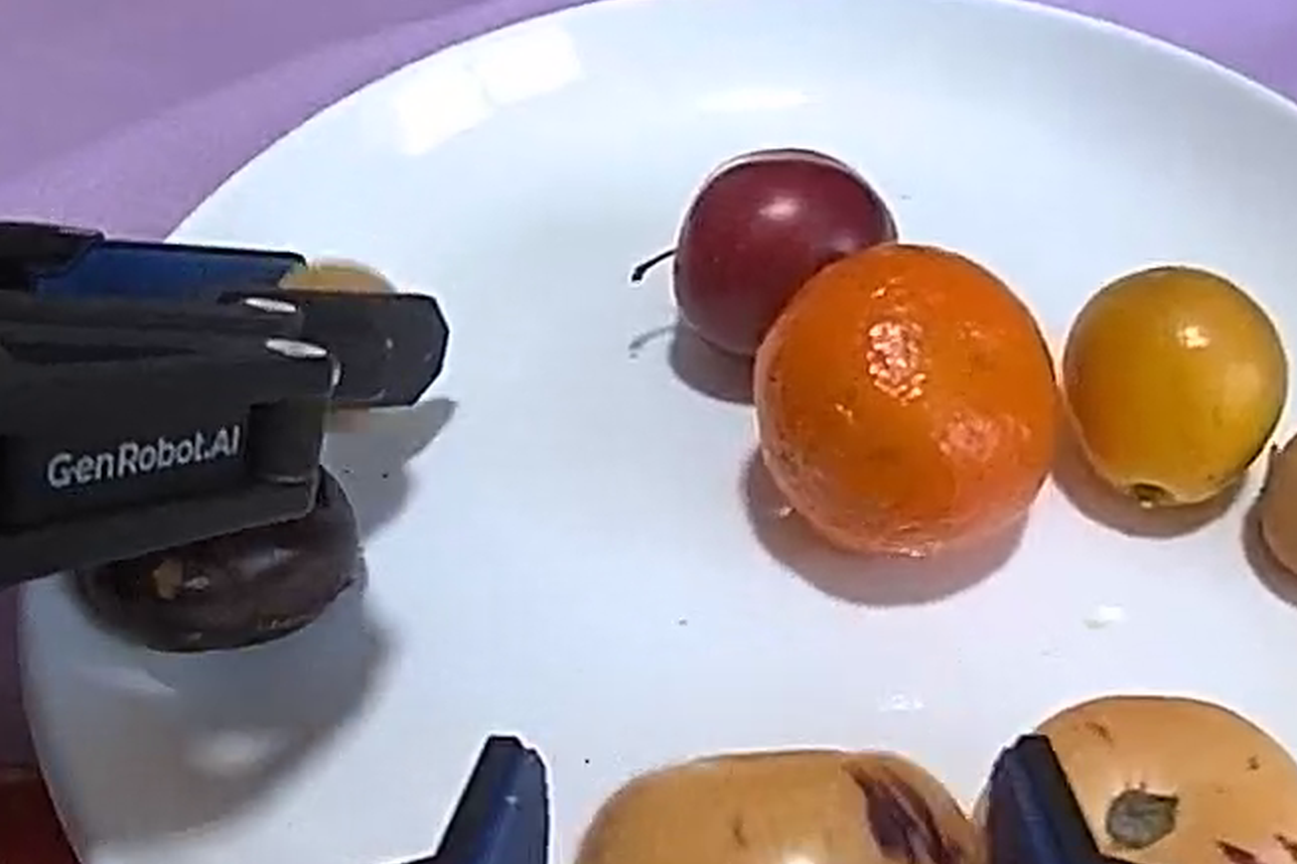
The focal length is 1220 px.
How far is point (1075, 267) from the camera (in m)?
0.25
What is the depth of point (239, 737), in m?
0.17
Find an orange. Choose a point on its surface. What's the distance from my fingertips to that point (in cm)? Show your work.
Where the fingertips would meet: pixel (773, 805), depth ≈ 12.9 cm
Orange: pixel (908, 386), depth ≈ 16.8 cm
Forward = object depth - fingertip depth = 16.8 - 12.9 = 3.9 cm
Right of the fingertips ≈ 1.9 cm
Down from the fingertips ≈ -4.8 cm
Straight-line distance = √(forward² + right² + down²) = √(3.9² + 1.9² + (-4.8)²) = 6.5 cm
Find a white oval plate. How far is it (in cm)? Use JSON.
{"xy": [588, 573], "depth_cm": 19.5}
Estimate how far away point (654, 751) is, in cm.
17.3
